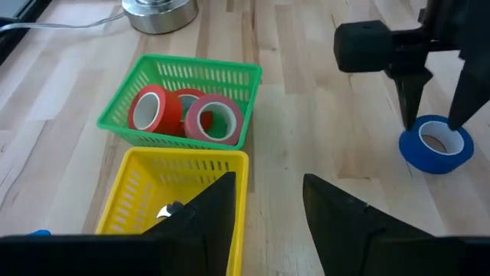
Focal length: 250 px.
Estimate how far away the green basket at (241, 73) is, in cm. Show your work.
Physical span ≈ 15.4 cm
Edge pixels: (112, 97), (253, 109)
Span in the image = √((253 - 112)² + (109 - 97)²) = 142 px
Depth = focal length × physical span / span in the image = 250 × 15.4 / 142 = 27.1 cm
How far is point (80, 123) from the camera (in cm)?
32.2
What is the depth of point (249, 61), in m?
0.368
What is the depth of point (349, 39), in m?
0.193
